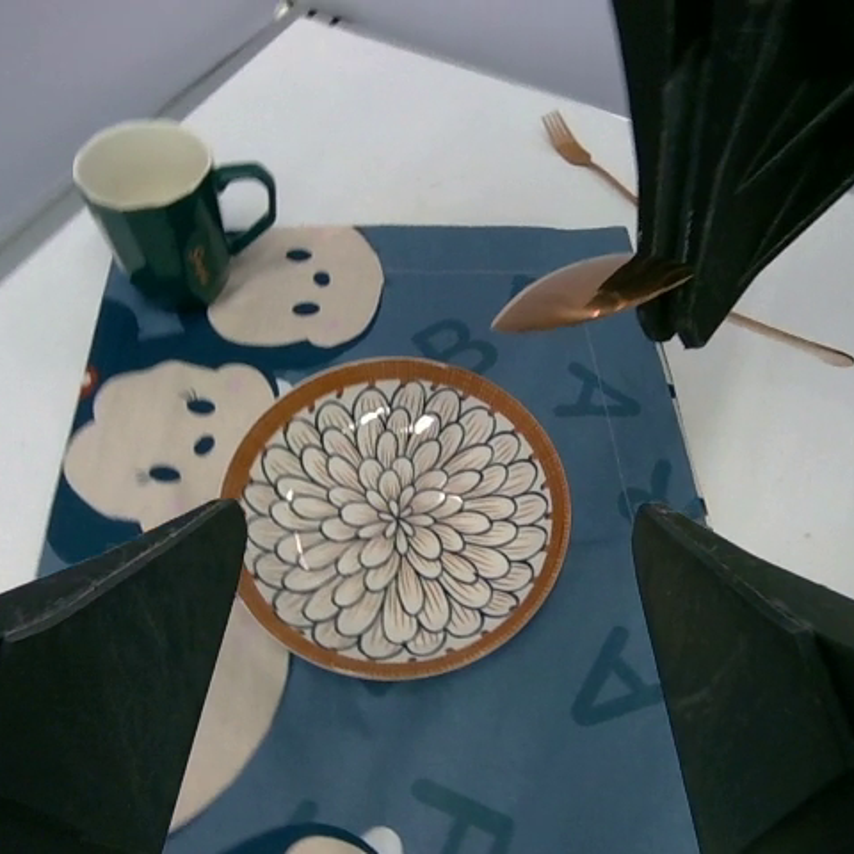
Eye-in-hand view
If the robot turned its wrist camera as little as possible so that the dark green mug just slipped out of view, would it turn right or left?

Right

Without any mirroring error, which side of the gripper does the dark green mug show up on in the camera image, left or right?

Left

